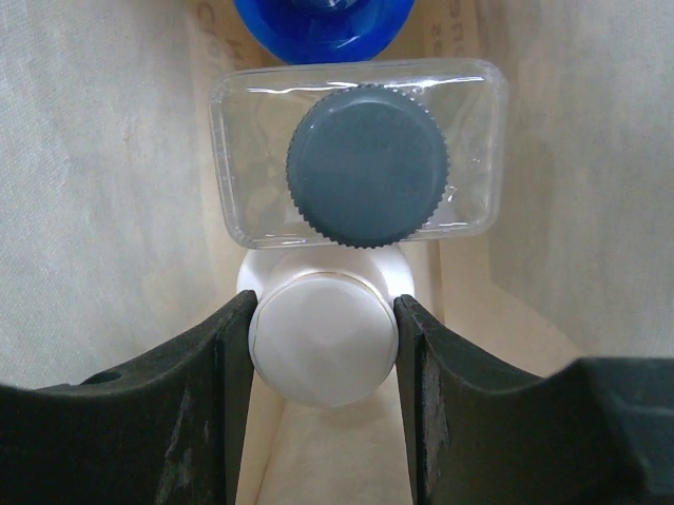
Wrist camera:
Measured from the camera, the farther of the dark cap at (359, 158) and the blue cap at (322, 21) is the blue cap.
The estimated depth of pixel (395, 453) from the camera is 7.5 inches.
As far as I can tell, the cream cylinder at (325, 316) is 4.9 inches from the camera.
The straight-line distance between pixel (395, 453) and the blue cap at (322, 21) is 7.0 inches.
Along the camera's viewing axis, pixel (330, 345) is 4.9 inches out.
Measured point to point, the cream cylinder at (325, 316) and the dark cap at (359, 158) are 2.2 inches apart.
From the viewpoint of this photo, pixel (553, 151) is 5.8 inches away.
